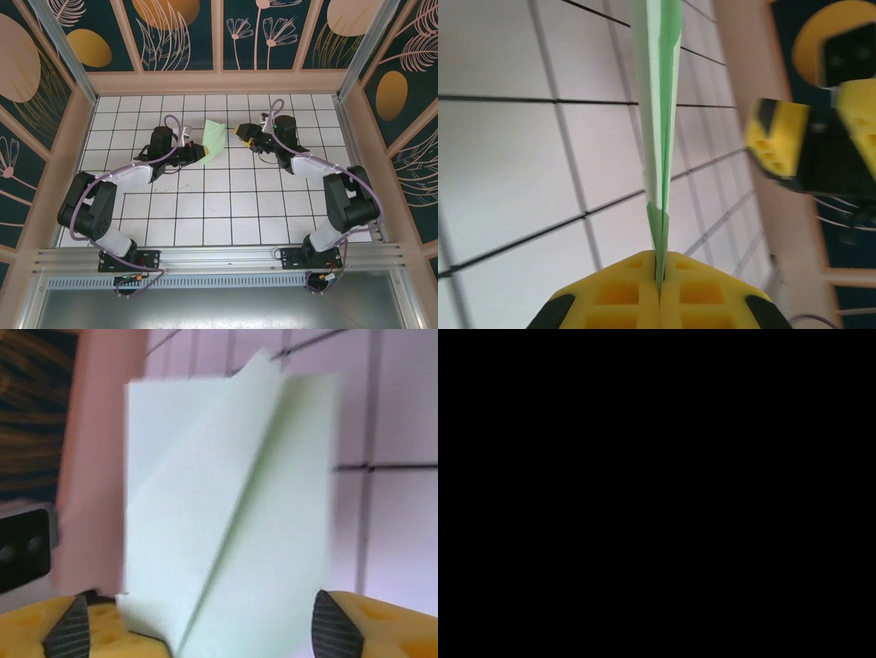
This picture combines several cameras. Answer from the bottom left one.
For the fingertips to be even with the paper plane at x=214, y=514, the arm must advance 7.9 centimetres.
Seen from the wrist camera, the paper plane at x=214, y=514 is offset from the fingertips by 0.7 centimetres to the right.
